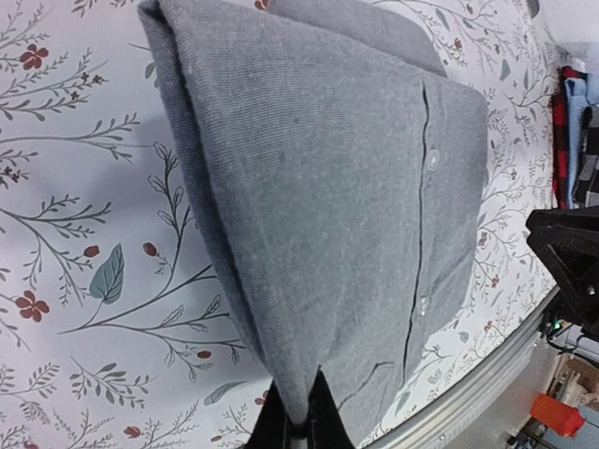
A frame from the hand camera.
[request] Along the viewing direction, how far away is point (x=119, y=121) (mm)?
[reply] I'd say 132 millimetres.
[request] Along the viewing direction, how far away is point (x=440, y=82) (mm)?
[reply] I'd say 196 millimetres.
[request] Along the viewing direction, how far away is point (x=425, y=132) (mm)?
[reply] I'd say 190 millimetres.
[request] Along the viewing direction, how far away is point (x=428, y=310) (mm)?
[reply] I'd say 244 millimetres.
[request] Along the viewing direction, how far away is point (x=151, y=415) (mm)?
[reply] I'd say 163 millimetres.
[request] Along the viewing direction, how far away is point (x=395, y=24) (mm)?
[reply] I'd say 187 millimetres.
